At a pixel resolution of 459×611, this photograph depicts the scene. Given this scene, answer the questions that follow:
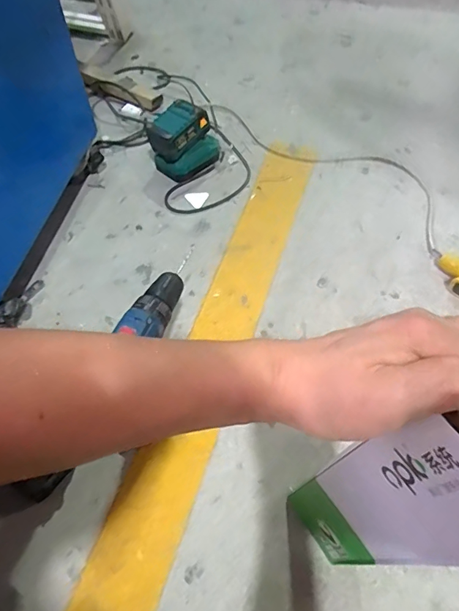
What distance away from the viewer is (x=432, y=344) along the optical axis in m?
0.21

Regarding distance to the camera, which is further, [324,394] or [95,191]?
[95,191]

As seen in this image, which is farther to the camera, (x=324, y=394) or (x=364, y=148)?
(x=364, y=148)

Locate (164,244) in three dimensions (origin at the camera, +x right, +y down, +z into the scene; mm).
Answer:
(-126, -119, 858)

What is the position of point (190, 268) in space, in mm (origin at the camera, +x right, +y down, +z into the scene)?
(-71, -67, 806)

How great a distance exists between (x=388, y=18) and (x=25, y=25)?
1.15m

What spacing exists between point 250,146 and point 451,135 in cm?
46.6

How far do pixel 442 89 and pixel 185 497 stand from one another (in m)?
1.16

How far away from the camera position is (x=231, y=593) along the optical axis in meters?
0.53

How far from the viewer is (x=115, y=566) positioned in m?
0.54

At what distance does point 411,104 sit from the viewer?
3.598ft

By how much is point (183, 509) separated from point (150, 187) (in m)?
0.65

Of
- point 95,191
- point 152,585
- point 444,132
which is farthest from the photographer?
point 444,132

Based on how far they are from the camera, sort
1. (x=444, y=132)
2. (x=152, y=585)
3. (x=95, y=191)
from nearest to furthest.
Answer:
(x=152, y=585) < (x=95, y=191) < (x=444, y=132)

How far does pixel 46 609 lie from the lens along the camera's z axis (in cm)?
52.1

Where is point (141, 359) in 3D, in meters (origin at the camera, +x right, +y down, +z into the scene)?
(-0.047, 0.029, 0.238)

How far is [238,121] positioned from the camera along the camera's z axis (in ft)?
3.59

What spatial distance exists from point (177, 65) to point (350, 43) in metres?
0.51

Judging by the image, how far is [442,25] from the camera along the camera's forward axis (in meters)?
1.38

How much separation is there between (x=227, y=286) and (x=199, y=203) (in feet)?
0.72

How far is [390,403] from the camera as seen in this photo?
0.20 metres

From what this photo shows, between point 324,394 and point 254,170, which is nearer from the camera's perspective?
point 324,394

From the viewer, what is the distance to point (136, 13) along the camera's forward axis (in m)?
1.27
